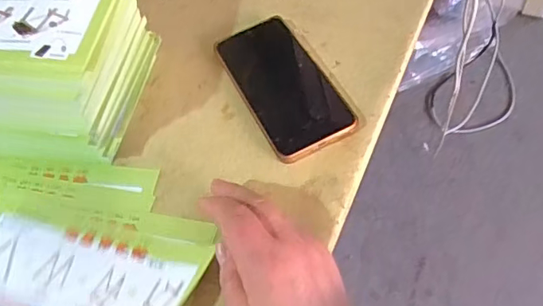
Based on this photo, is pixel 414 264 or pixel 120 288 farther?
pixel 414 264

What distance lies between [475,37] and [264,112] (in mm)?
1029

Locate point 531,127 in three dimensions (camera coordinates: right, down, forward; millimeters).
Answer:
(634, -63, 1306)

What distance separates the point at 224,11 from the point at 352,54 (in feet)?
0.474

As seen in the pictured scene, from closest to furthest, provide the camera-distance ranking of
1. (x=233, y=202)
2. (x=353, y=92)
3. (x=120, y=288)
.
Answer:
(x=233, y=202) → (x=120, y=288) → (x=353, y=92)

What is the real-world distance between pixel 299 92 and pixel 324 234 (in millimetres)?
138

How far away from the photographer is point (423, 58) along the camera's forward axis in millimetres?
1324

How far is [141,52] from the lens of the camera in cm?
50.8

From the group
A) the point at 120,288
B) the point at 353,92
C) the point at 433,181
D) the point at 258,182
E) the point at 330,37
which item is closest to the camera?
the point at 120,288

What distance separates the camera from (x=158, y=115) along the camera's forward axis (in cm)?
50.0

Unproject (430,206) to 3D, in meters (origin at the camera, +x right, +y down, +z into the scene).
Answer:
(0.356, 0.120, 1.200)

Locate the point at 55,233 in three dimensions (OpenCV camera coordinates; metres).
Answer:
(-0.176, 0.065, 0.435)

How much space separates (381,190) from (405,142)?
6.09 inches

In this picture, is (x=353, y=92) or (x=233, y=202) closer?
(x=233, y=202)

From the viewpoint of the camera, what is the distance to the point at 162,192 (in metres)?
0.451

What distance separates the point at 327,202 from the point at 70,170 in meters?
0.228

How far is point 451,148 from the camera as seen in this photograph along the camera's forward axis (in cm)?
128.6

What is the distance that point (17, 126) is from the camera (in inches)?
17.62

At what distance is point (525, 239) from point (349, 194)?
33.86 inches

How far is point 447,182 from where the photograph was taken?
4.060 feet

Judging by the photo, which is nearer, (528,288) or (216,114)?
(216,114)

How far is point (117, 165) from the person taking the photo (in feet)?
1.541

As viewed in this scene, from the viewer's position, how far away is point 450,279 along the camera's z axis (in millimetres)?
1074
